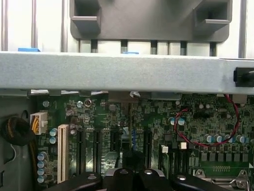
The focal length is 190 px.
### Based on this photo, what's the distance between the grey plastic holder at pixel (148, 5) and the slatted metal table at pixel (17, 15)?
Around 0.177 m, point to point.

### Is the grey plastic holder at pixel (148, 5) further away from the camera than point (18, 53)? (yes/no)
Yes.

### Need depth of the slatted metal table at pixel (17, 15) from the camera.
Its depth is about 0.255 m.

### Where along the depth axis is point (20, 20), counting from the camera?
Point (20, 20) sits about 0.255 m away.

